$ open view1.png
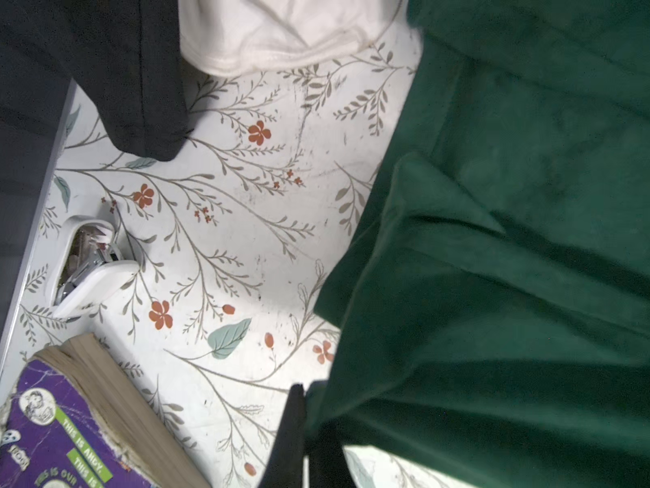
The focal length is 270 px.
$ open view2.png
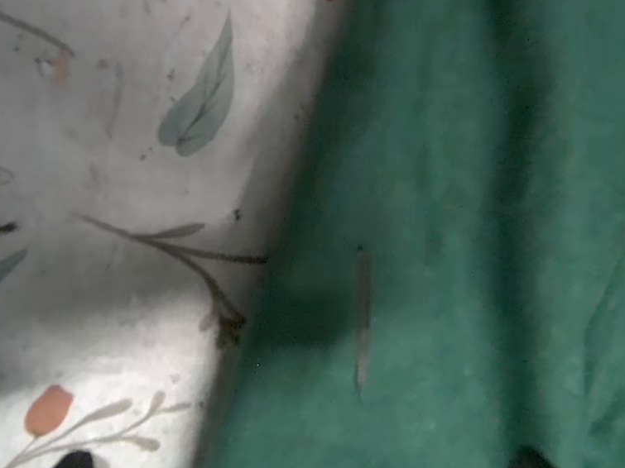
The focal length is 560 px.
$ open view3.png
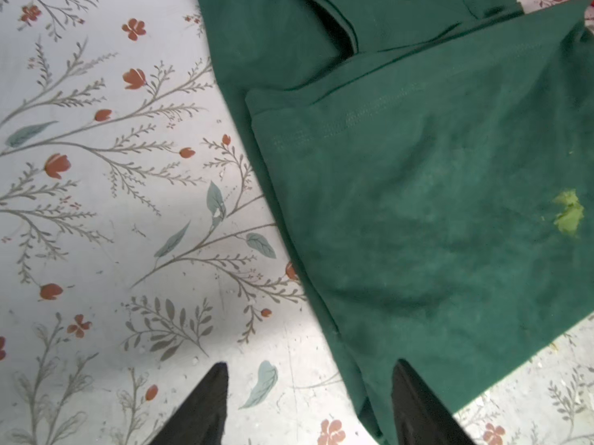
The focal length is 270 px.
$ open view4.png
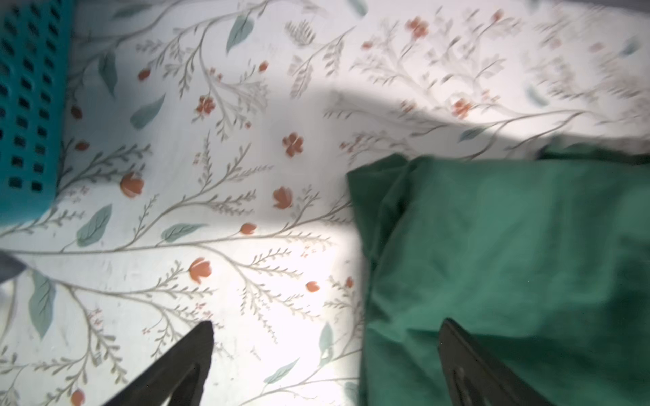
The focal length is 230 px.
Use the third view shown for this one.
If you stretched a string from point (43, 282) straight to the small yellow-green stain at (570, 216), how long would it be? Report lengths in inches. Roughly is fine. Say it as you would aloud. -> thirteen inches
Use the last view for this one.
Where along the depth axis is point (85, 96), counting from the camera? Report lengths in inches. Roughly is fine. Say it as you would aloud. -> six inches
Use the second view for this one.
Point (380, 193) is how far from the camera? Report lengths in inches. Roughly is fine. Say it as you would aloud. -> four inches
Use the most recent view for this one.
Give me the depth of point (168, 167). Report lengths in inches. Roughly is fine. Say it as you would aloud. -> six inches
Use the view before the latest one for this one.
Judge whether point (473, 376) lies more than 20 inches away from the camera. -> no
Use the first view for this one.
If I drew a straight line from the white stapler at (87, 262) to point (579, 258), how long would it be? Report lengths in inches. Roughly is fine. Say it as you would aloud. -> ten inches
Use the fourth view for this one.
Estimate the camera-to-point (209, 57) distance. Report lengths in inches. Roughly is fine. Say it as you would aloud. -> seven inches
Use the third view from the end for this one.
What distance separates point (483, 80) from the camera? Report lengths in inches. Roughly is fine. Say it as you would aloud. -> four inches
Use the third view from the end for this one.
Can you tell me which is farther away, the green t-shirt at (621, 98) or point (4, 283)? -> the green t-shirt at (621, 98)
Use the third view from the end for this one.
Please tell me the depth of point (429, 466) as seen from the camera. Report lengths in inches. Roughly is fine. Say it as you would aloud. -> six inches
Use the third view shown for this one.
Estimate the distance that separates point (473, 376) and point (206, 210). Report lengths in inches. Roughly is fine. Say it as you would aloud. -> eight inches
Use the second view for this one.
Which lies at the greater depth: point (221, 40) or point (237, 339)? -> point (237, 339)
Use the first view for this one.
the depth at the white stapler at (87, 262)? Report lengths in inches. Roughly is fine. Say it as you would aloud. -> six inches
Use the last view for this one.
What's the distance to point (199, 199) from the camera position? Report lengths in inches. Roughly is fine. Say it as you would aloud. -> six inches
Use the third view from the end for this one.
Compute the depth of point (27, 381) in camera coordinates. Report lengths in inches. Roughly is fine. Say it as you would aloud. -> four inches
